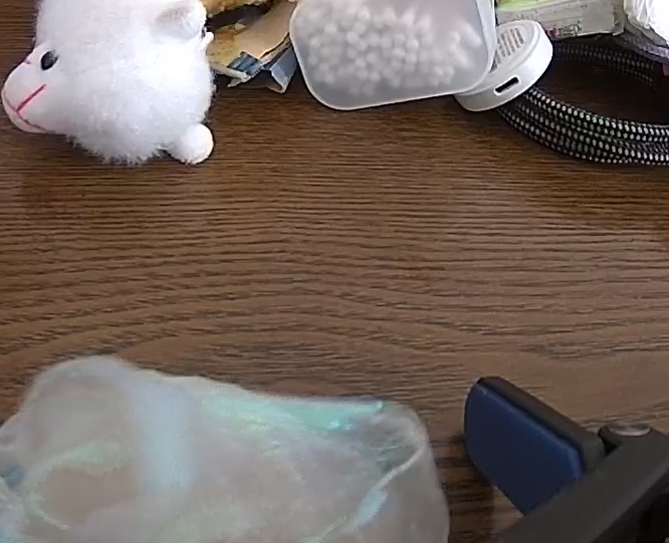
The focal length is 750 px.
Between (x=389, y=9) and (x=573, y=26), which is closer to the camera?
(x=389, y=9)

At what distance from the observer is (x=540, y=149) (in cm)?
24.7

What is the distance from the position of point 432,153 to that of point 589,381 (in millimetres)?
96

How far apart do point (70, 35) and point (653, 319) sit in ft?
0.59

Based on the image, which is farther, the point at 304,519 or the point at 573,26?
the point at 573,26

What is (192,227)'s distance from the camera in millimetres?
201

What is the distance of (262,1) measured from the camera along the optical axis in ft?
0.80

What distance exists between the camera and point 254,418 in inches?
4.84

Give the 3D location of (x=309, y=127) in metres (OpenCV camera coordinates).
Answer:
(-0.008, -0.047, 0.243)

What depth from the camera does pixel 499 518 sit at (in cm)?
14.2

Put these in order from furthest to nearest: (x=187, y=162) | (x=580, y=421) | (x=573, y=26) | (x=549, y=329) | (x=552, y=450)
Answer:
(x=573, y=26)
(x=187, y=162)
(x=549, y=329)
(x=580, y=421)
(x=552, y=450)

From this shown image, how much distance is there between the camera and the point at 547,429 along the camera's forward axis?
11.3cm

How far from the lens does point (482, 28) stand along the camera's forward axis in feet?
0.74

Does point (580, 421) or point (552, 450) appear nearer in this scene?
point (552, 450)

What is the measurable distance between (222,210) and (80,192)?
0.138 ft

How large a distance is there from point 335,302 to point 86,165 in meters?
0.09

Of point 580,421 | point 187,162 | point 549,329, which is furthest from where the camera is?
point 187,162

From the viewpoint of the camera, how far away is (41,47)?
0.20 metres

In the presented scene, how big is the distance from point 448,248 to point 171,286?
75mm

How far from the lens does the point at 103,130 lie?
0.645 feet

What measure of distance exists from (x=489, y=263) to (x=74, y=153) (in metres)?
0.13

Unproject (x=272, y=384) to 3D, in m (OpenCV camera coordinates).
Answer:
(-0.013, 0.025, 0.165)

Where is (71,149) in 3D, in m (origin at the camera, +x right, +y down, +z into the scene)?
(-0.081, -0.038, 0.221)
